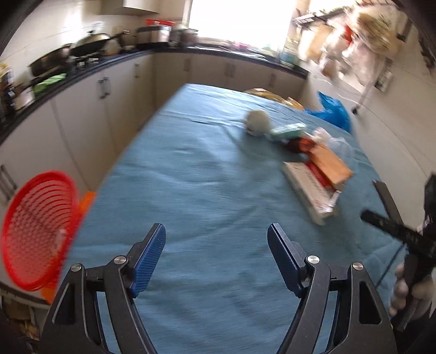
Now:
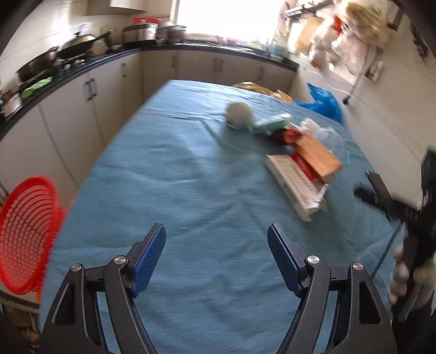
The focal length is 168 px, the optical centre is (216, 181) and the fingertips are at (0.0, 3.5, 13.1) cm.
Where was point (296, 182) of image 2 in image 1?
[310, 188]
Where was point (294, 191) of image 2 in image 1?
[308, 197]
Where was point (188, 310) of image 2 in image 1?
[214, 306]
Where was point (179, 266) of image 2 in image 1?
[206, 263]
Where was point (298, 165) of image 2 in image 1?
[312, 172]
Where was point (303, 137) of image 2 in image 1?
[317, 146]
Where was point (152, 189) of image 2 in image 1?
[177, 190]
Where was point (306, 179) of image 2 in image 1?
[319, 186]
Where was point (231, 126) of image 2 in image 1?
[251, 133]
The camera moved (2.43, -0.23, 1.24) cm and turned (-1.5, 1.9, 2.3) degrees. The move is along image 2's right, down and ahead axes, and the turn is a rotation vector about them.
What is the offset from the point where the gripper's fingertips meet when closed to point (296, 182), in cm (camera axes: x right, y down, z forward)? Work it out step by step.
Match in image 1: (310, 188)
Lens distortion: too large to triangulate
Depth by eye ≈ 23.3 cm
Right of the camera ≈ 12.0 cm
Down from the camera ≈ 0.1 cm
From the fingertips = (right, down, depth) - fingertips = (12.0, 0.1, 23.3) - (0.0, 3.5, 13.1) = (12.0, -3.4, 10.2) cm
Would closing now pinch that exact spot? no
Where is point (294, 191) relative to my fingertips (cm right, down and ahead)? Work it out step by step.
Match in image 1: (308, 197)
Lens distortion: too large to triangulate
Depth by eye ≈ 22.0 cm
Right of the camera ≈ 10.9 cm
Down from the camera ≈ 1.5 cm
From the fingertips = (right, down, depth) - fingertips = (10.9, 1.5, 22.0) - (0.0, 3.5, 13.1) = (10.9, -2.0, 8.9) cm
Would closing now pinch that exact spot? no
